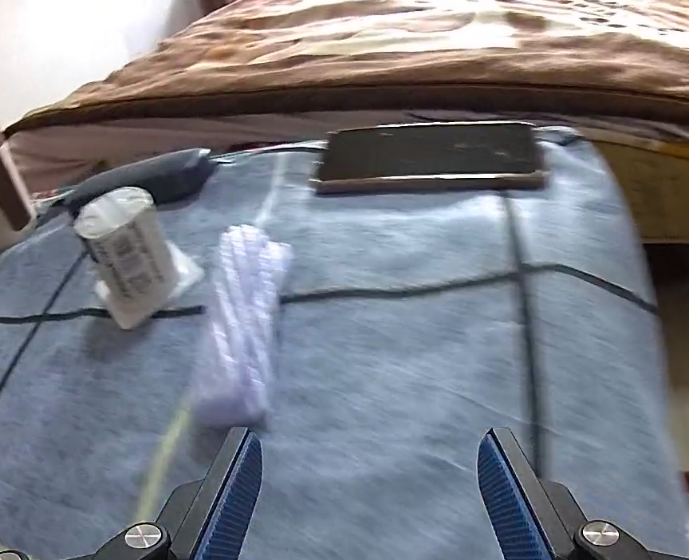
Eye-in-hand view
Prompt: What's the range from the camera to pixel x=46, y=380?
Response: Roughly 25.1 cm.

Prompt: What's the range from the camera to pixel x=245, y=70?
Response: Roughly 74.7 cm.

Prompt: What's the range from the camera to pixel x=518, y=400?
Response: Roughly 18.0 cm.

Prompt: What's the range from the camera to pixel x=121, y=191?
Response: Roughly 27.2 cm.

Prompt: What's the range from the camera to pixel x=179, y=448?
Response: Roughly 20.1 cm.

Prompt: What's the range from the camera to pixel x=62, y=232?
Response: Roughly 38.5 cm.

